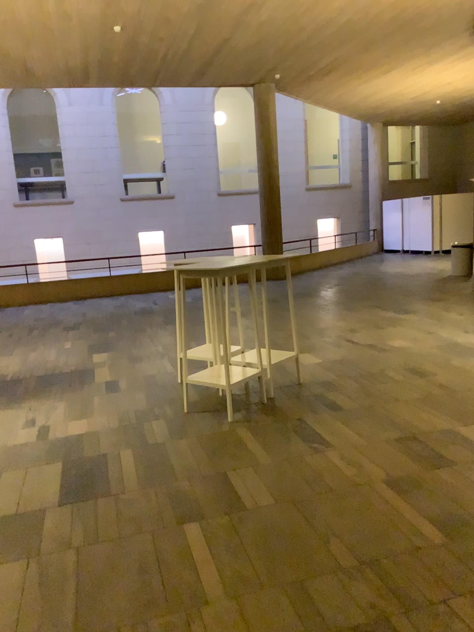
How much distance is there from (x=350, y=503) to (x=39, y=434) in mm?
2440

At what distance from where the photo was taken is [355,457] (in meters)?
3.23

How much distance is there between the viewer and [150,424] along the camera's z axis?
13.1 ft

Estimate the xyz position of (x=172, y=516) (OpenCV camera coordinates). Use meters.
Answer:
(-0.33, 1.07, 2.71)

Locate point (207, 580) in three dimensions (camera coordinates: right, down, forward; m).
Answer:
(-0.12, 1.14, 2.19)

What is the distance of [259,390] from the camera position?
176 inches

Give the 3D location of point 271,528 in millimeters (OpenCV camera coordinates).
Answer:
(173, 1063, 2539)

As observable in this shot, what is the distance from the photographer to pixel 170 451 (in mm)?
3496

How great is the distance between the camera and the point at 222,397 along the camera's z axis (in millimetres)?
4383

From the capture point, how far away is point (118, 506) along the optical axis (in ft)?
9.34

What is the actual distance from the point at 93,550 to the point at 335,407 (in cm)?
220

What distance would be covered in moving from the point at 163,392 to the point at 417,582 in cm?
298

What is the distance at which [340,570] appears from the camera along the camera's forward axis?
86.7 inches

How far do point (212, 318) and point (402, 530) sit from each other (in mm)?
2371

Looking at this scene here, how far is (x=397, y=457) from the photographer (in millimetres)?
3191

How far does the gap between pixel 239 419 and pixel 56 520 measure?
5.21ft

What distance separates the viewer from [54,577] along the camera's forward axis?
2281mm
